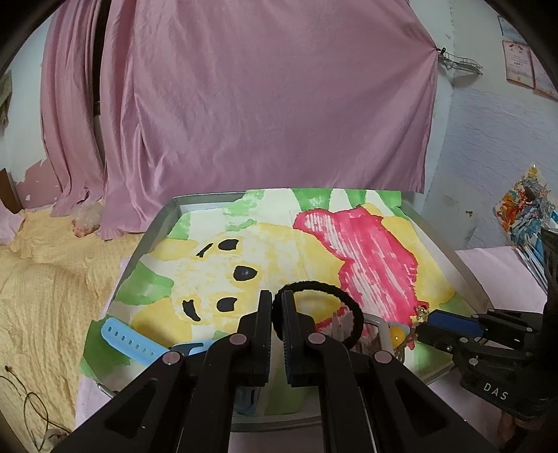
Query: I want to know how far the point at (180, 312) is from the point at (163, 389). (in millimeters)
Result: Roughly 126 millimeters.
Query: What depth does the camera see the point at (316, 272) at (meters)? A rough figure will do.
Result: 0.21 meters from the camera.
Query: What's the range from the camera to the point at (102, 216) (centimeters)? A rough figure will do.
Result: The depth is 68 centimeters.
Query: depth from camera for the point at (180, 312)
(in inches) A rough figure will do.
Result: It's about 6 inches away.
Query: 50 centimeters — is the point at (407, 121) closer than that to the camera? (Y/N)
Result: N.
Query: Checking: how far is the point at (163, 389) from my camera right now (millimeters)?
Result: Depth: 47 millimeters.
